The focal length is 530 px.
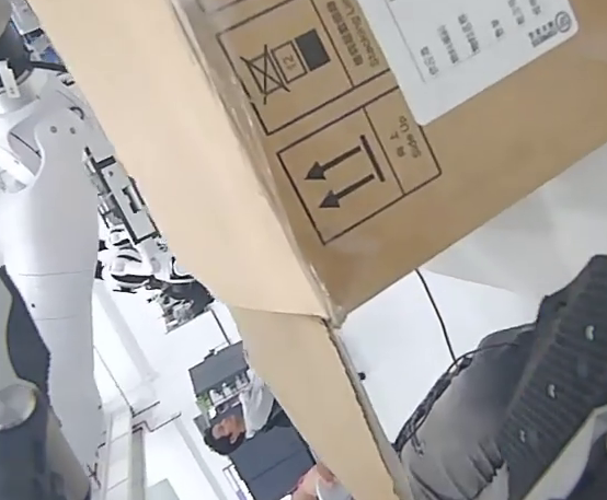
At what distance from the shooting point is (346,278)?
0.163 metres

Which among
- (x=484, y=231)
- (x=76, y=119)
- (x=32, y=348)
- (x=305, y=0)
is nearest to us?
(x=32, y=348)

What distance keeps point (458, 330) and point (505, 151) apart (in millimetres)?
1774

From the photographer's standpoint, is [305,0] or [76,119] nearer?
[305,0]

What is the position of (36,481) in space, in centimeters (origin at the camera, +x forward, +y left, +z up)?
(7.2, 3.8, -3.3)

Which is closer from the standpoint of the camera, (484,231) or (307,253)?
(307,253)

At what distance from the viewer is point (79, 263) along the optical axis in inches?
19.36

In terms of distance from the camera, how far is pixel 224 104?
0.146 m

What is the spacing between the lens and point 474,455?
2.936 ft

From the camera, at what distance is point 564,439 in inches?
3.13

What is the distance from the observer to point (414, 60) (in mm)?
163

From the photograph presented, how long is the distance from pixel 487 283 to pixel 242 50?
12.16 inches

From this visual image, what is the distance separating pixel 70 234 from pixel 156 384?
6513mm

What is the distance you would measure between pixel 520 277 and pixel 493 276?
0.103 feet

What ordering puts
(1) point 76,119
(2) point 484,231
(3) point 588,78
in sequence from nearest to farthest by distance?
(3) point 588,78 < (2) point 484,231 < (1) point 76,119

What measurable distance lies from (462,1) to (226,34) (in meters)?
0.079

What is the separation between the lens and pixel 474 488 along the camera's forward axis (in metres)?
0.920

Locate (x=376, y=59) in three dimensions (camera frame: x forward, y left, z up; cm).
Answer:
(15.9, -2.2, 5.8)

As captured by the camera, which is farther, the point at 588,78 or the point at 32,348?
the point at 588,78

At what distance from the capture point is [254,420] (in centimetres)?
299.8

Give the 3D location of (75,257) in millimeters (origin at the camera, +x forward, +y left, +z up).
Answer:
(488, 218, -8)

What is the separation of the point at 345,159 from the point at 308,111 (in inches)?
0.72

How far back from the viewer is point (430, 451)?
94.5 centimetres
